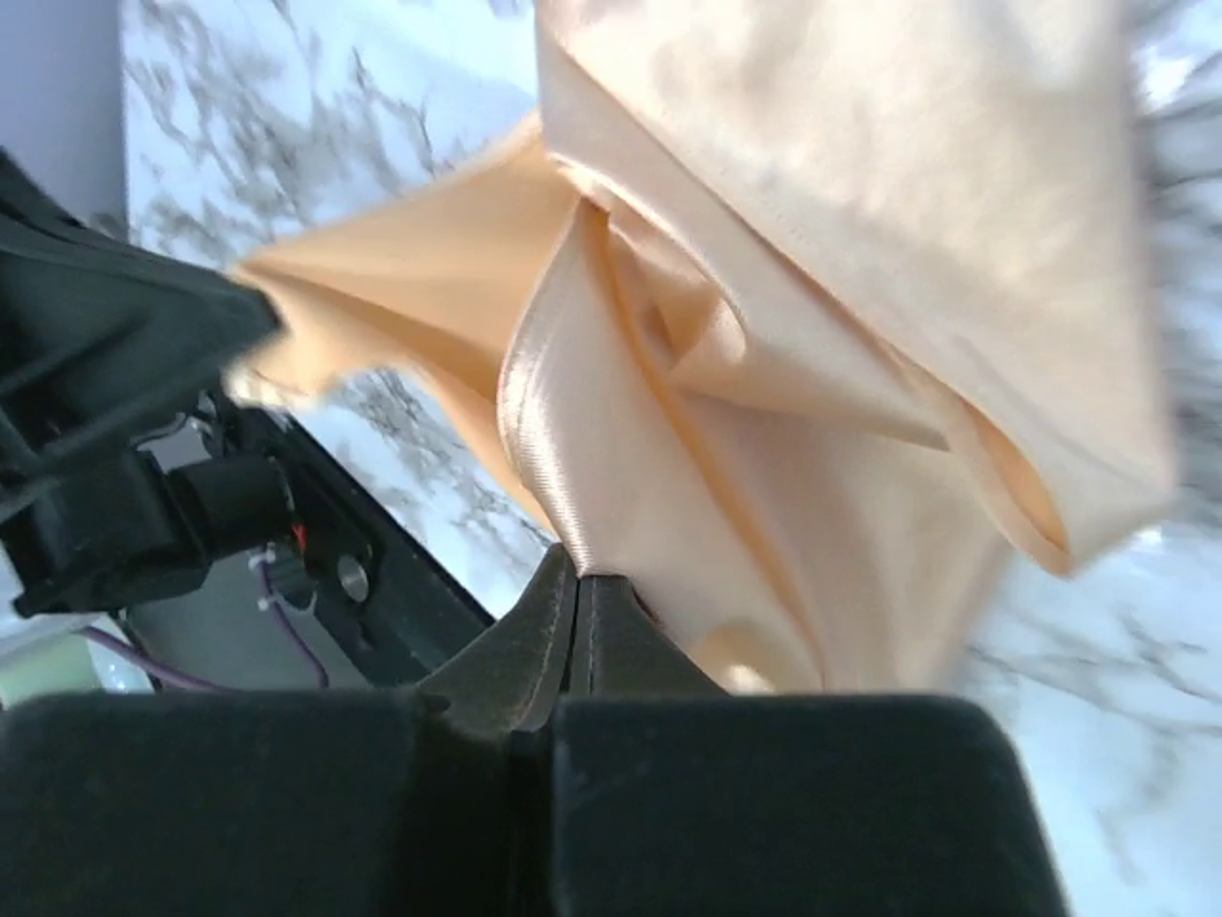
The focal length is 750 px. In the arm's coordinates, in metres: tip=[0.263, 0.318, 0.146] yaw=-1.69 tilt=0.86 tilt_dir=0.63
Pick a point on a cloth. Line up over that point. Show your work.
Cloth: at (783, 316)
Going straight down, the gripper lands at: (812, 449)
Gap right in the image ~ 0.003 m
Gap up in the image ~ 0.043 m
Image right, in the arm's axes = (cos(yaw), sin(yaw)) = (cos(-1.69), sin(-1.69)) = (-0.119, -0.993)
Image up, in the arm's axes = (-sin(yaw), cos(yaw)) = (0.993, -0.119)
Move = gap right * image right + gap up * image up = 0.003 * (-0.119, -0.993) + 0.043 * (0.993, -0.119) = (0.042, -0.008) m
New position = tip + move = (0.263, 0.318) + (0.042, -0.008) = (0.305, 0.310) m
Distance to move = sqrt(0.042**2 + (-0.008)**2) = 0.043 m
Lined up to begin with (within 0.02 m)? 0.043 >= 0.02, so no
